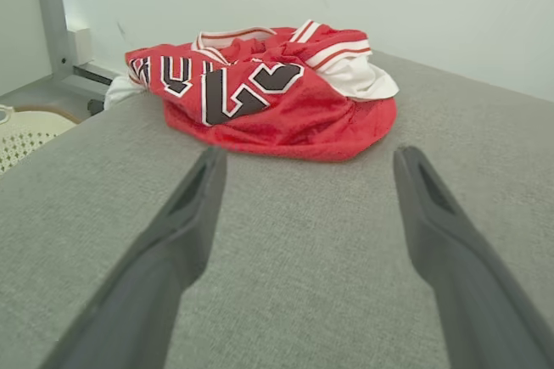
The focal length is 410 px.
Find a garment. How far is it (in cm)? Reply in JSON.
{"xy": [271, 91], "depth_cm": 32.9}
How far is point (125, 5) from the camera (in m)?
0.890
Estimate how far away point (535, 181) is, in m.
0.328
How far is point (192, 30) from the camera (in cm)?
85.7
